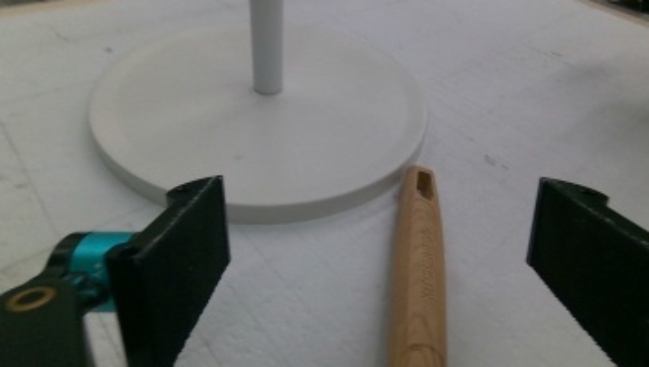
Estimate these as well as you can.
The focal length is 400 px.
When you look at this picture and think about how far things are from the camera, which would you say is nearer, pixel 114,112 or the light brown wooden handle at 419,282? Looks like the light brown wooden handle at 419,282.
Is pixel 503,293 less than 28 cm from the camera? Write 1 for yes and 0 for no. 1
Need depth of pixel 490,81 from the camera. About 31.9 cm from the camera.
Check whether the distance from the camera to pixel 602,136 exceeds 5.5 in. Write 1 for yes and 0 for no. 1
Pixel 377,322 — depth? About 16.5 cm.
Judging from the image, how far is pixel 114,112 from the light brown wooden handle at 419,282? Just about 19.5 cm.
